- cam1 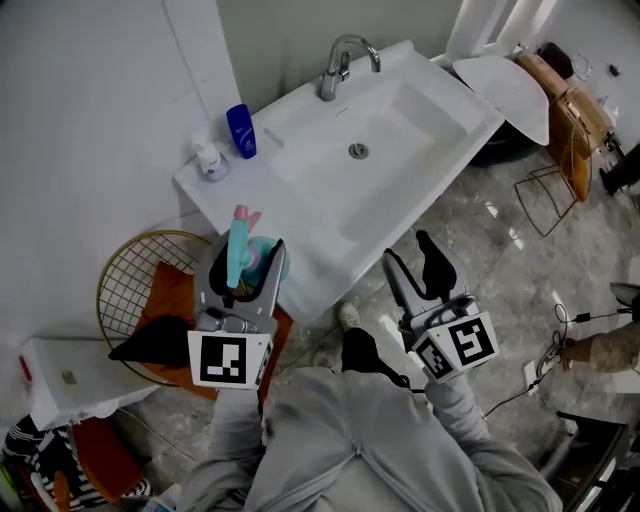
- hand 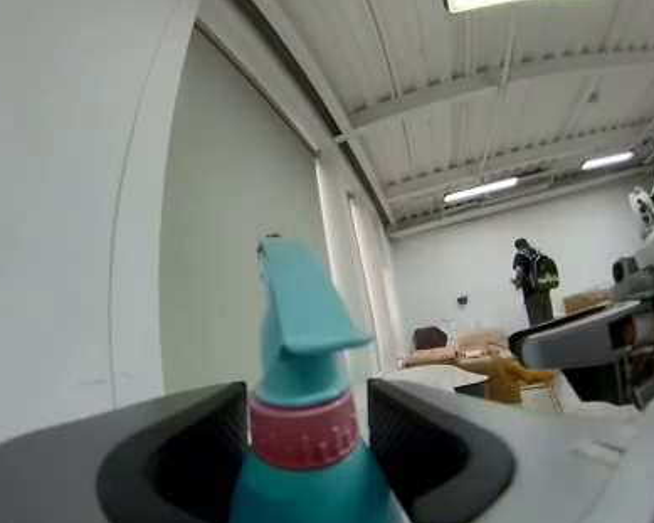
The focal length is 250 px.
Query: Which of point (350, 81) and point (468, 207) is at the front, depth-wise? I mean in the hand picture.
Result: It looks like point (350, 81) is nearer.
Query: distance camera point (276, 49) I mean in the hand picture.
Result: Estimated at 1.40 metres.
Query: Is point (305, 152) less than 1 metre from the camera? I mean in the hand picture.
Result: No.
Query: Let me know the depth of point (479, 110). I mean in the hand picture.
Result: It's about 2.36 metres away.
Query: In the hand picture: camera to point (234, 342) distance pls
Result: Roughly 0.76 metres.
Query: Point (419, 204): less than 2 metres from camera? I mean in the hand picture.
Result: No.
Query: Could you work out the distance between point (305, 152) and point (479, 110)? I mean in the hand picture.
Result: About 2.04 metres.
